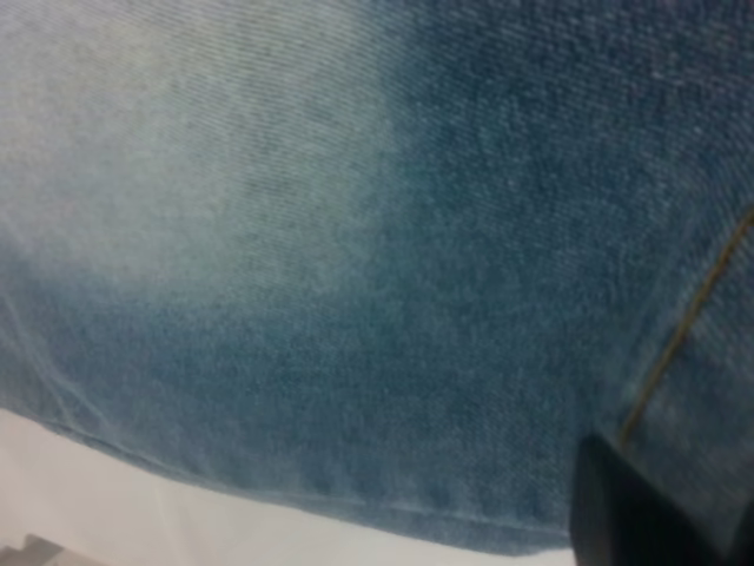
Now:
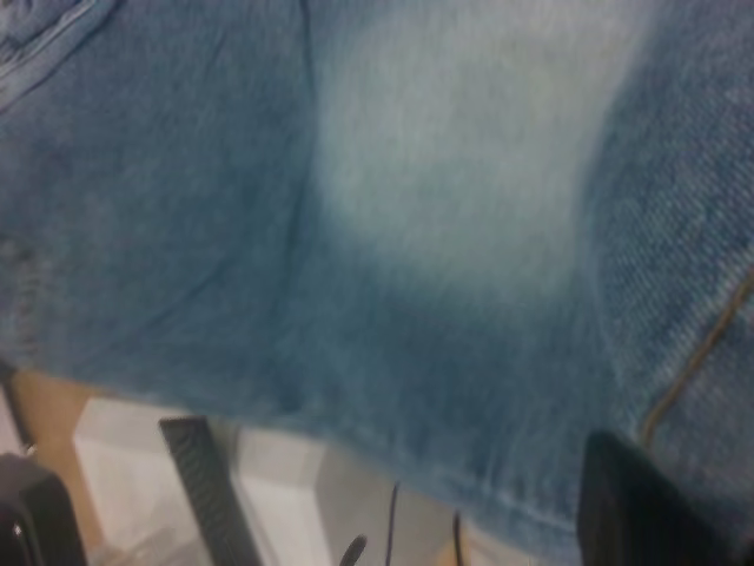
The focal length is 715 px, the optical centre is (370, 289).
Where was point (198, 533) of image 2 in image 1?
out of view
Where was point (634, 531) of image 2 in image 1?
on the gripper
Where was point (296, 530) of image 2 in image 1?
out of view
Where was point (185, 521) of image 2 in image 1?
out of view
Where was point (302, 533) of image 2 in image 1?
out of view
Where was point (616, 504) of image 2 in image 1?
on the gripper
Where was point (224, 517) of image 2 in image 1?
out of view
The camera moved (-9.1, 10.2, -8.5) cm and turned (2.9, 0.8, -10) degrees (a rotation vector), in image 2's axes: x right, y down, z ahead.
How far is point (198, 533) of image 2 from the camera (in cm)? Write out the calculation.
Same point in image 1: out of view, so can't triangulate
Depth by eye ≈ 121.8 cm
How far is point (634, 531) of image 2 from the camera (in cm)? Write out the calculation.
Same point in image 1: it moves with the camera, so can't triangulate
Depth by eye ≈ 8.9 cm
